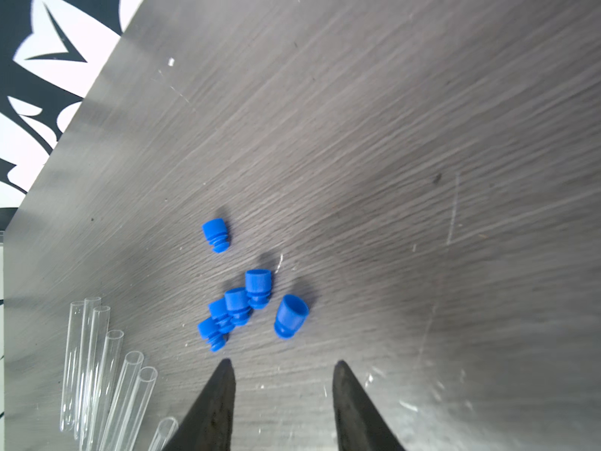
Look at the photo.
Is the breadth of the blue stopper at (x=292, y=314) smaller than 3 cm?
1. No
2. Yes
2
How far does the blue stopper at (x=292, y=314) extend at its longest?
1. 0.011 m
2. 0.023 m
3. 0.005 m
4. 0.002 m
2
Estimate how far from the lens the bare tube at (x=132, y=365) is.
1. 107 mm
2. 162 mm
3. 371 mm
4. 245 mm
4
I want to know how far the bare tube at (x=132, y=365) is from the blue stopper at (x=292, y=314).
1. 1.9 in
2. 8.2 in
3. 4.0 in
2
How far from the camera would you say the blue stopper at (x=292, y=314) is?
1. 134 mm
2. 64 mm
1
